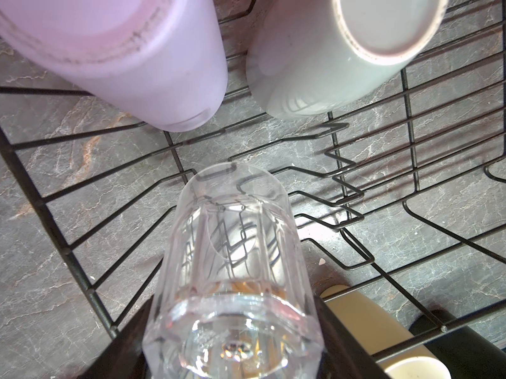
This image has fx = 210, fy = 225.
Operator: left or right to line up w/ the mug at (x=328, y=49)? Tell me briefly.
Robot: The mug at (x=328, y=49) lies to the gripper's right.
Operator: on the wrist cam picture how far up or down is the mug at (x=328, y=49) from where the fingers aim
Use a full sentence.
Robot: In the tool frame, the mug at (x=328, y=49)'s up/down displacement from the approach line is 9.7 cm up.
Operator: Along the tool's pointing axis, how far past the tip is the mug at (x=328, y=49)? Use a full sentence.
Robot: Measured along the approach axis, the fingertips are short of the mug at (x=328, y=49) by 4.6 cm.
